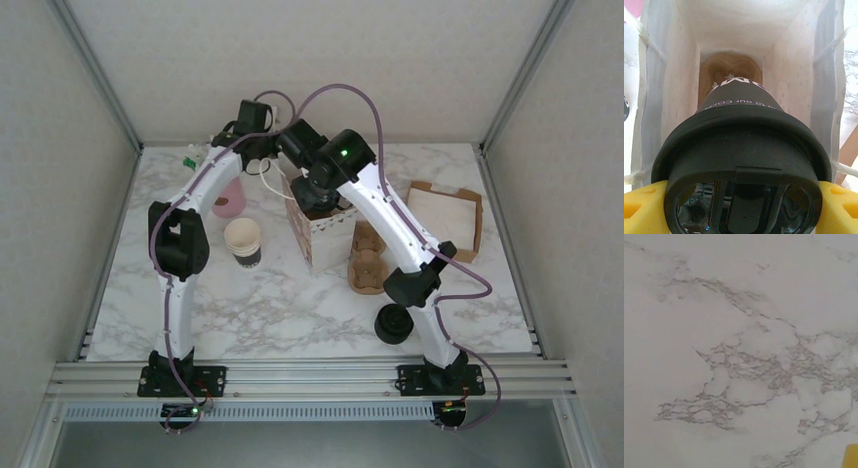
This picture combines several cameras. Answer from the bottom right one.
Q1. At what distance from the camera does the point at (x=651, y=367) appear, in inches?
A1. 10.9 inches

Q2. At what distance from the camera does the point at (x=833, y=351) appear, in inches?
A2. 14.3 inches

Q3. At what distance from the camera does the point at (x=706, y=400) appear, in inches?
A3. 11.6 inches

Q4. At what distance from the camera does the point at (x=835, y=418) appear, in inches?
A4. 13.8 inches

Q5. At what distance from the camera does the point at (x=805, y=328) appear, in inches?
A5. 13.9 inches

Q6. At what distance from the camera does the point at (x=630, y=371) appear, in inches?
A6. 10.6 inches

